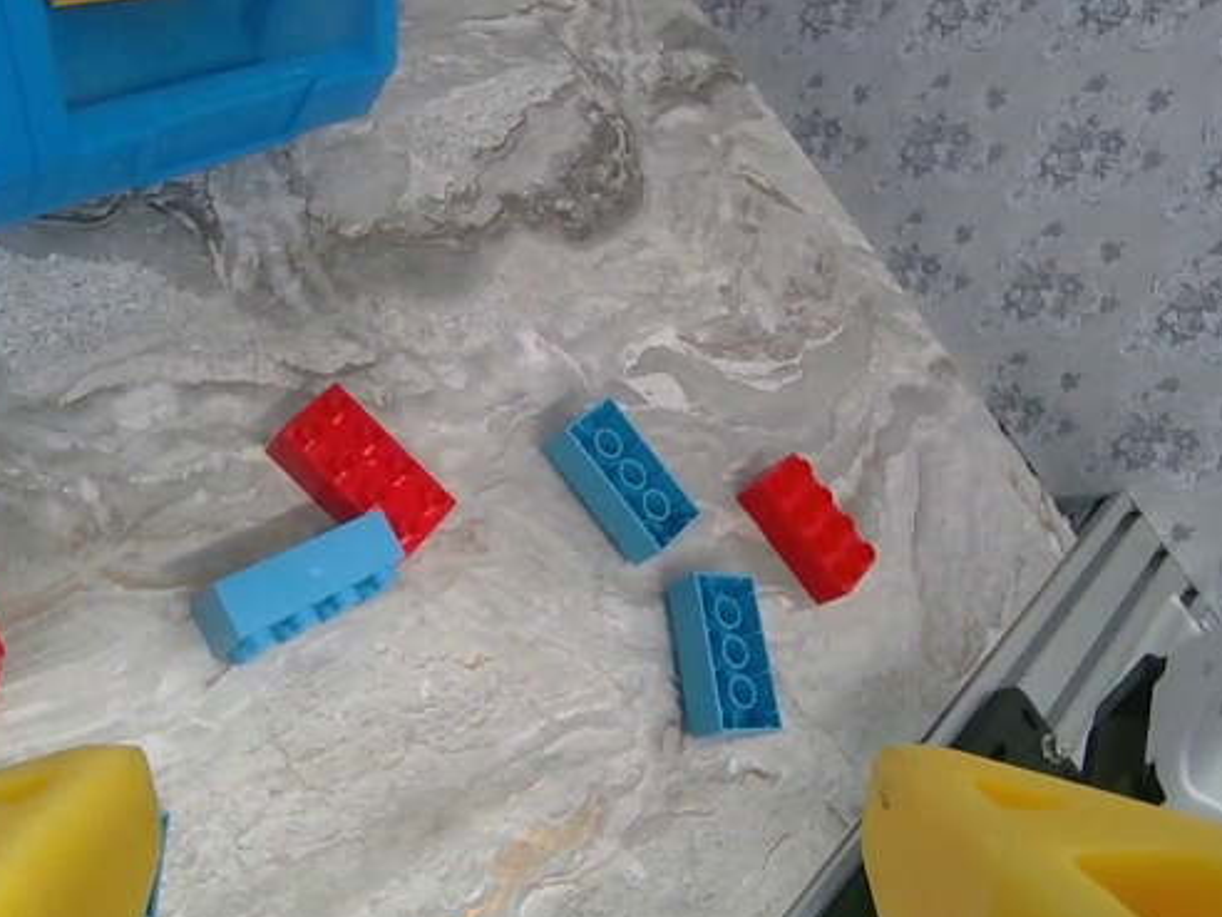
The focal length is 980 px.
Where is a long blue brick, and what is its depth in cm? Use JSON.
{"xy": [267, 605], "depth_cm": 29.9}
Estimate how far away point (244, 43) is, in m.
0.424
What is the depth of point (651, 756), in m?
0.378
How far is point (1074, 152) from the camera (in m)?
0.571
